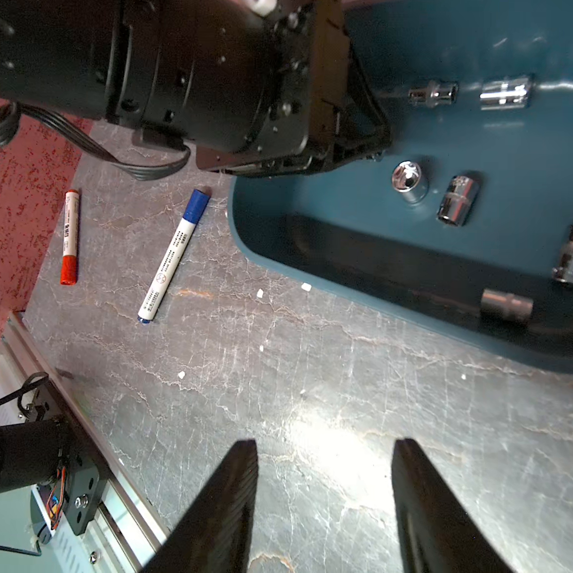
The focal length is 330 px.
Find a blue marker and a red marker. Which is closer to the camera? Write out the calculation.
Blue marker: at (198, 199), depth ≈ 34.7 cm
Red marker: at (69, 248), depth ≈ 48.4 cm
Compare the depths: 34.7 < 48.4
Closer to the camera: blue marker
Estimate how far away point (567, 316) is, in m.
0.175
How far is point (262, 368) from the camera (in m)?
0.275
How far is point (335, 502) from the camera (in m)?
0.222
